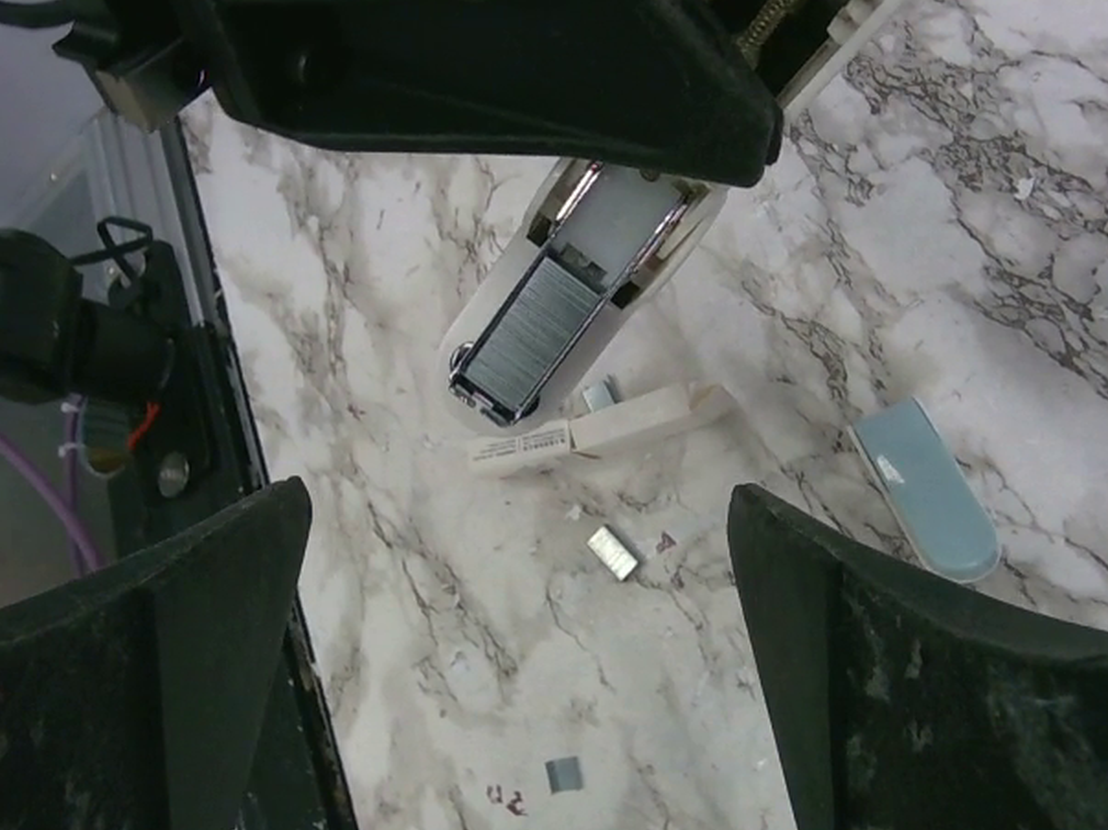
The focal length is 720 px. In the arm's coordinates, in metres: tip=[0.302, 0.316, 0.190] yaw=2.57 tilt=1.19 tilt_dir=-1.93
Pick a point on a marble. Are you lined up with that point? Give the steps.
Marble: at (927, 246)
Where the gripper would land if lowered straight down: (732, 552)
Offset right in the picture ≈ 0.089 m
Offset up in the picture ≈ 0.114 m
Picture right, in the arm's axes = (cos(yaw), sin(yaw)) = (cos(2.57), sin(2.57)) = (-0.841, 0.541)
Picture up, in the arm's axes = (-sin(yaw), cos(yaw)) = (-0.541, -0.841)
Move = offset right * picture right + offset up * picture up = 0.089 * (-0.841, 0.541) + 0.114 * (-0.541, -0.841) = (-0.137, -0.048) m
New position = tip + move = (0.302, 0.316) + (-0.137, -0.048) = (0.165, 0.268) m
Length of the move = sqrt((-0.137)^2 + (-0.048)^2) = 0.145 m
Lined up (within 0.02 m)? 0.145 >= 0.02, so no
